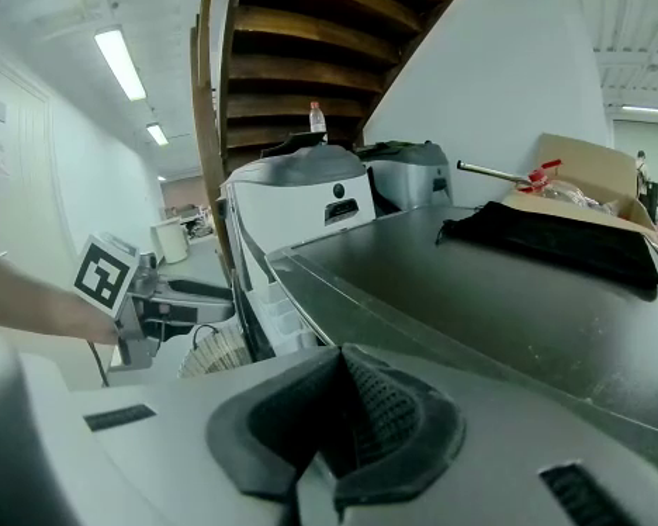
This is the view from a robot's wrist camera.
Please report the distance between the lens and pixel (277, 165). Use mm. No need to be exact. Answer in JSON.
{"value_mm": 623}

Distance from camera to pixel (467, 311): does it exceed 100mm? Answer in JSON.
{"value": true}

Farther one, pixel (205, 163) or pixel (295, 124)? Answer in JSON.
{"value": "pixel (295, 124)"}

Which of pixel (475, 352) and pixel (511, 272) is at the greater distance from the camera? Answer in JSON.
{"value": "pixel (511, 272)"}

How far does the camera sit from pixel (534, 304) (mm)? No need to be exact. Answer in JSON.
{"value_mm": 146}

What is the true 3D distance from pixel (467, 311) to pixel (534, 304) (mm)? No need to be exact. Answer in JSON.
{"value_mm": 70}

